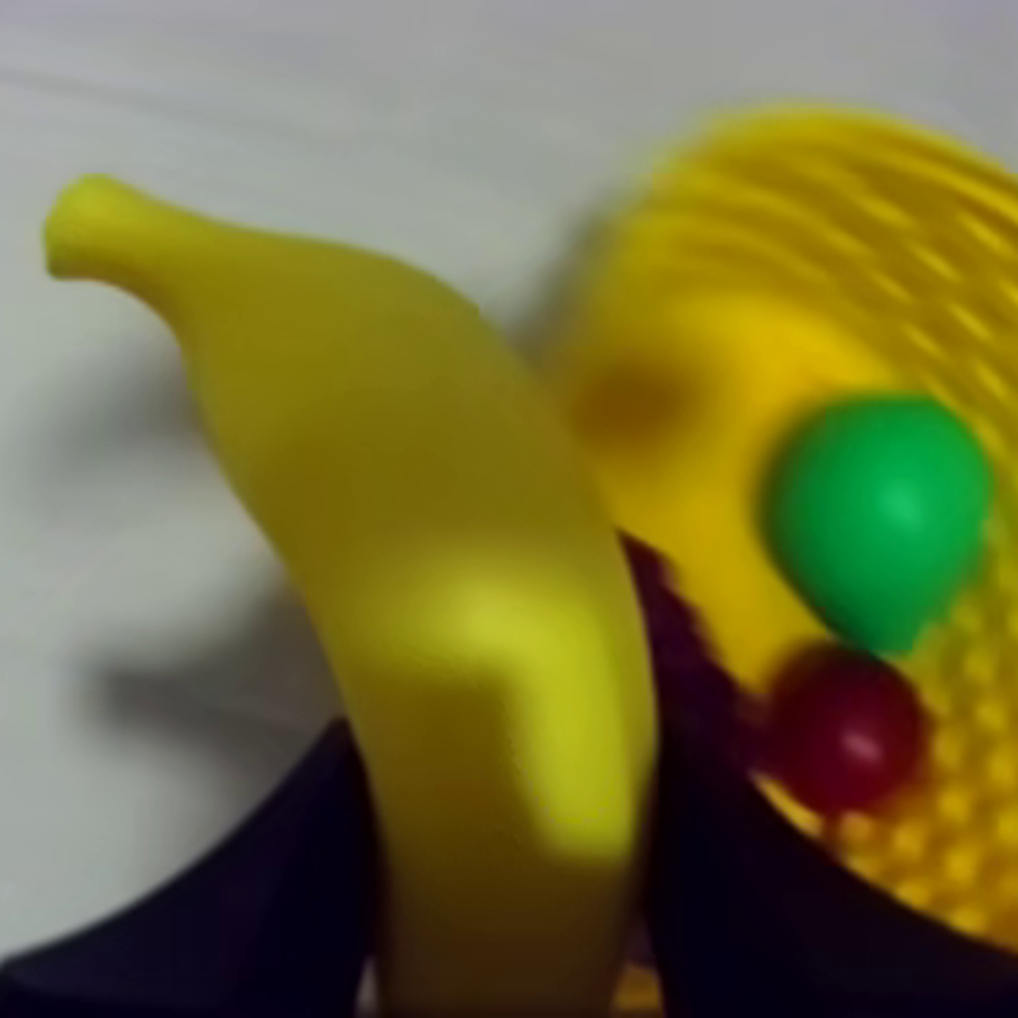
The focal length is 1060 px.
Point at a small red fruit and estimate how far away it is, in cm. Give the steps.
Pixel: (837, 729)
Edges: (791, 795), (896, 671)
Apparent span = √((896 - 791)² + (795 - 671)²) = 162 px
Real span ≈ 4.4 cm
Depth = focal length · real span / apparent span = 1060 · 4.4 / 162 = 28.8 cm
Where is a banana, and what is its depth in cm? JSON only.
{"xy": [399, 461], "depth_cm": 10.8}
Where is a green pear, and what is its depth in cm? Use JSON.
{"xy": [875, 518], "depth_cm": 26.2}
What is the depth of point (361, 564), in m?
0.107
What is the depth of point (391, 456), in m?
0.108
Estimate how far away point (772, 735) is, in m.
0.280
